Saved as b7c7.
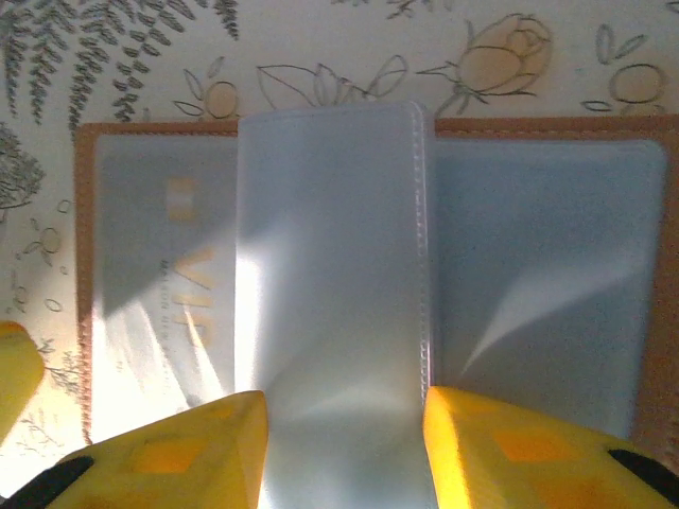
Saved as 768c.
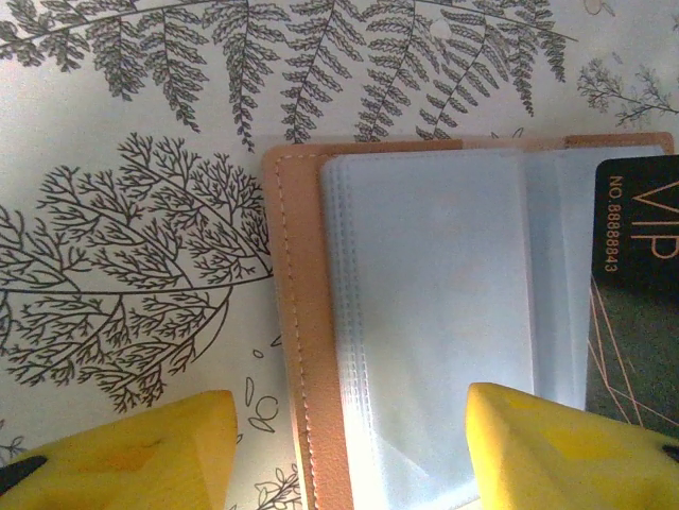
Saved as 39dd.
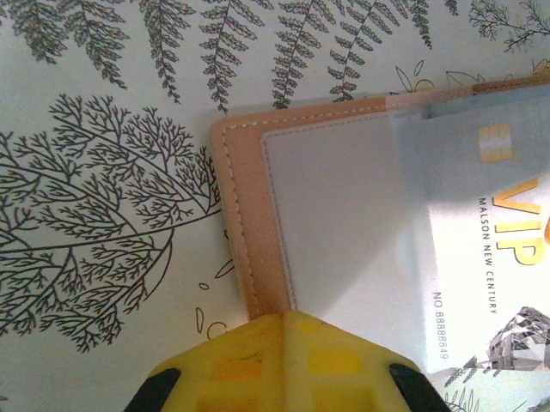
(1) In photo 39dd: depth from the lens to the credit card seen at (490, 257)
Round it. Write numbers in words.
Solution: Eleven centimetres
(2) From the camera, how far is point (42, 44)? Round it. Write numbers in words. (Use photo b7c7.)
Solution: Fourteen centimetres
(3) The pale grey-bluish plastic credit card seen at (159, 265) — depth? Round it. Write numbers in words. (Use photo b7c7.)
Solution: Eleven centimetres
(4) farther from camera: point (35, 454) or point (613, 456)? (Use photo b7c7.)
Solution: Point (35, 454)
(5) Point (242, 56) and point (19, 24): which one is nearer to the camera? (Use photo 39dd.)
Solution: Point (19, 24)
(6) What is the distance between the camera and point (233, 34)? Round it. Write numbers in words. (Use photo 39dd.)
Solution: Nine centimetres
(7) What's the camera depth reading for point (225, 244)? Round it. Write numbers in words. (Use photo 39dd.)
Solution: Nine centimetres
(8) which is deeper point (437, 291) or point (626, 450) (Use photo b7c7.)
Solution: Point (437, 291)
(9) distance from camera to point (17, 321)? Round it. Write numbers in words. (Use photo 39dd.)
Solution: Seven centimetres
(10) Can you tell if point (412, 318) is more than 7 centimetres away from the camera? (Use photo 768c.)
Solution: Yes
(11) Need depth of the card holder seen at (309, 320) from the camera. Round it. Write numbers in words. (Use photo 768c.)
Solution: Ten centimetres
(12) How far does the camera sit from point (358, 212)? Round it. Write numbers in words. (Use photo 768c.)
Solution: Ten centimetres
